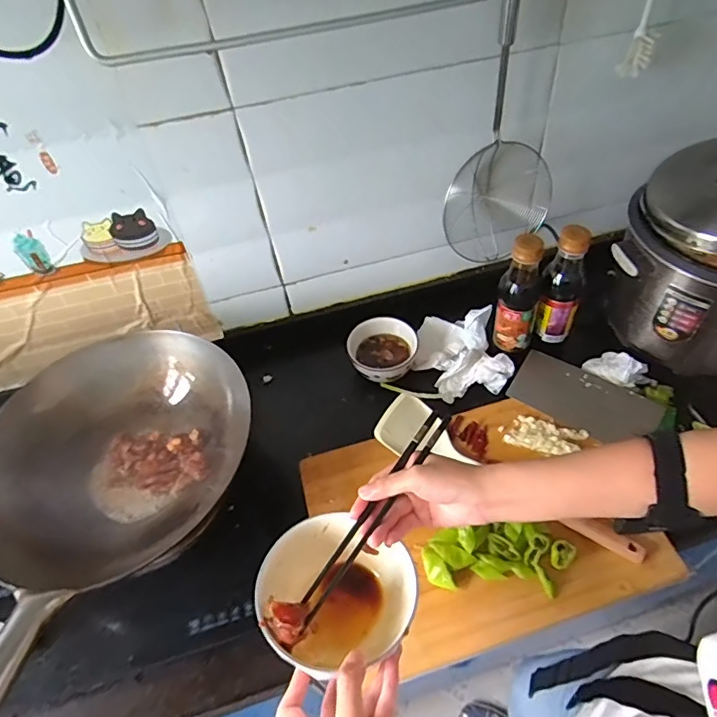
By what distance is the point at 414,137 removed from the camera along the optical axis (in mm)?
731

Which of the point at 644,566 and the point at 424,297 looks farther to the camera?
the point at 424,297

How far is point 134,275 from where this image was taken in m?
0.789

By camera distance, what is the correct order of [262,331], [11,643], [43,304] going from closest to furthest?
[11,643], [43,304], [262,331]

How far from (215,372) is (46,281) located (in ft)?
0.917

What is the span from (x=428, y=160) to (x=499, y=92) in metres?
0.138

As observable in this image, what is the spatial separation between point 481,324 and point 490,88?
1.246 feet

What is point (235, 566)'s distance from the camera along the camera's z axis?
71.3 centimetres

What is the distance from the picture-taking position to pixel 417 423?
2.510ft

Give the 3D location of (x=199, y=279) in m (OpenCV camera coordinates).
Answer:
(-0.258, -0.131, 0.828)

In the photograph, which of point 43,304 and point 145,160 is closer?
point 145,160

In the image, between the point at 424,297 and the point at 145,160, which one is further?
the point at 424,297

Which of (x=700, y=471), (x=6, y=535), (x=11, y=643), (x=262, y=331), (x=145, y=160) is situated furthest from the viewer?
(x=262, y=331)

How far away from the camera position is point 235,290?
881 mm

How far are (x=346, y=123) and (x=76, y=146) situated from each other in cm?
34.7

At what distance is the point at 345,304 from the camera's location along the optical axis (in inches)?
37.60

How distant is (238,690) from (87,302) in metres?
0.583

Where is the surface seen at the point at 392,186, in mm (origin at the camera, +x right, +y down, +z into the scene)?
(56, -280, 803)

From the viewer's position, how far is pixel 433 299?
0.991 metres

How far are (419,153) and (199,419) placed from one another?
0.533m

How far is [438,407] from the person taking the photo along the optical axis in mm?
847

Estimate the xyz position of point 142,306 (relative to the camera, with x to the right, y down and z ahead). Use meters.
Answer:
(-0.352, -0.086, 0.836)

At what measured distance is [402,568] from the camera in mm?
493
